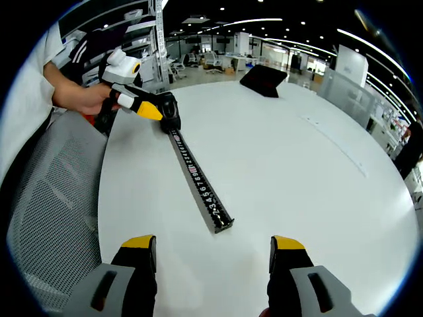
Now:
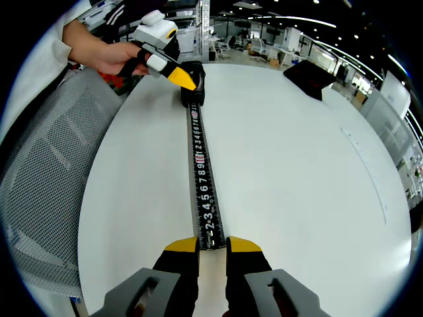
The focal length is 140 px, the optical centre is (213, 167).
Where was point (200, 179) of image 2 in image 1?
[198, 183]
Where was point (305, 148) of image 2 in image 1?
[272, 142]
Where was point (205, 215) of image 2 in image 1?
[210, 206]
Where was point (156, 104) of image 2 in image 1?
[140, 135]
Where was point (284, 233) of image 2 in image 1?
[275, 206]
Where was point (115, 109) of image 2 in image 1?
[103, 147]
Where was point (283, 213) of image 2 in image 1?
[268, 192]
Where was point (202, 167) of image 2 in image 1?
[196, 175]
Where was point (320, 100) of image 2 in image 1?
[277, 97]
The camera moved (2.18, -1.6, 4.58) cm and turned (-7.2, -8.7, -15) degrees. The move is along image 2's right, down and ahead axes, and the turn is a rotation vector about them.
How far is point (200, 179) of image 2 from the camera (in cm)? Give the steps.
Same point in image 1: (198, 183)
Lens distortion: small
Without the rotation = (198, 183) rotated by (7.2, 8.7, 15) degrees = (218, 164)
Disparity in x = 218 - 200 = 18 px
Pixels from centre = 218 - 213 = 5 px
Depth = (focal length * move right - pixels from centre * move ahead) / disparity = (140 * 2.18 - 5 * 4.58) / 18 = (305.2 - 22.9) / 18 = 282.3 / 18 = 15.7 cm
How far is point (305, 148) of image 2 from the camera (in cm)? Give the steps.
Same point in image 1: (272, 142)
Lens distortion: too large to triangulate
Estimated depth ~ 20.6 cm
